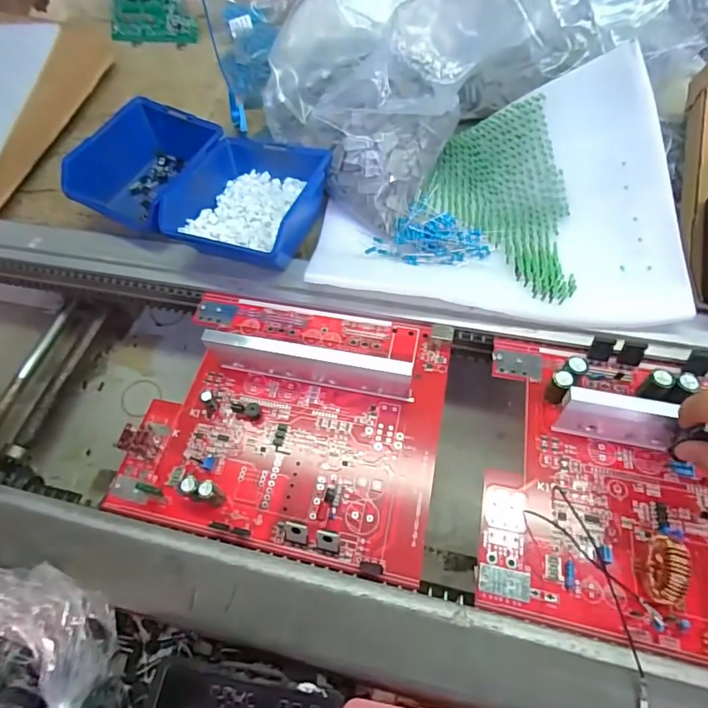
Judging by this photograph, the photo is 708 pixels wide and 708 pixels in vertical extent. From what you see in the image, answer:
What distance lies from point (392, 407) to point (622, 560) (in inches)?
6.81

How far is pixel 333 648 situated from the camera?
11.24 inches

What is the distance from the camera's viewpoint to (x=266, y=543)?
1.068 ft

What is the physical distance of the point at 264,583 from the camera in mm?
304

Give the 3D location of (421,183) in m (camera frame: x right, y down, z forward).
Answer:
(0.062, -0.159, 0.445)

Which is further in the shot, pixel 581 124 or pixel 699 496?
pixel 581 124

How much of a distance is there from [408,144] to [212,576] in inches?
15.05

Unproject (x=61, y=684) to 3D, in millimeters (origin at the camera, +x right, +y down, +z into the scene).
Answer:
(-164, 184, 272)

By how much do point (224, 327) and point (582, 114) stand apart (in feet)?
1.137

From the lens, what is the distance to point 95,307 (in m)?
0.523

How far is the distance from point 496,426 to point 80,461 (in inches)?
16.12

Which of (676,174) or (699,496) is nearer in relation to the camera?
(699,496)

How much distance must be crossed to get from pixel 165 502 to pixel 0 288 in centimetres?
44.1

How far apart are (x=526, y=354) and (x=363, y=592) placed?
0.716 feet

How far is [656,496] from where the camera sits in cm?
33.1

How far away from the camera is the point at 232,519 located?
0.333 meters

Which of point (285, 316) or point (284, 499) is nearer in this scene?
point (284, 499)

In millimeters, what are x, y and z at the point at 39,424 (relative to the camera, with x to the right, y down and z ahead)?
(-305, 68, 461)

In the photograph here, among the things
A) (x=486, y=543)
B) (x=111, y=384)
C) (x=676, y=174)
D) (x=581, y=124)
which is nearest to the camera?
(x=486, y=543)

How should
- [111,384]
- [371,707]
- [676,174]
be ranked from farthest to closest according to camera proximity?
[111,384] → [676,174] → [371,707]

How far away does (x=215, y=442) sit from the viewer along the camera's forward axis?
0.361 m

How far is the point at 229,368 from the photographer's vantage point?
393 mm

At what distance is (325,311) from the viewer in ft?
1.378
